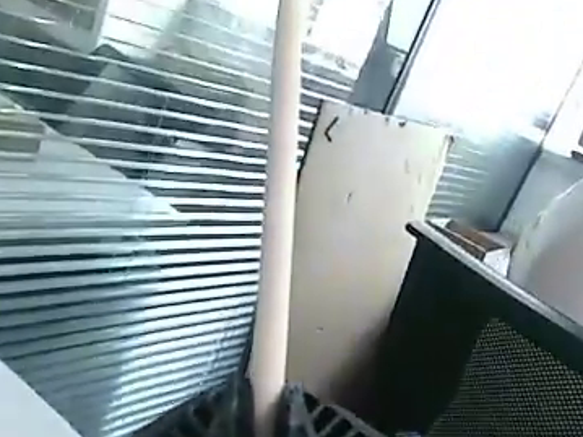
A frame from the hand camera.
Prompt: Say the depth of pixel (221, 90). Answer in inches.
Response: ~37.9 inches.

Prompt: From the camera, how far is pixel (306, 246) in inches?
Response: ~42.3 inches.

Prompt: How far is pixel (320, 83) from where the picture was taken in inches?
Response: ~42.1 inches.

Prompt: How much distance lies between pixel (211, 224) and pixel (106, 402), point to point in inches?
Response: ~11.2 inches.

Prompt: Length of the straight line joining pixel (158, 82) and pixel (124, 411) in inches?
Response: ~18.3 inches.

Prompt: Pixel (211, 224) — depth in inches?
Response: ~40.5 inches.

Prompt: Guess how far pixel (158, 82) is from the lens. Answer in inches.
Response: ~35.0 inches.

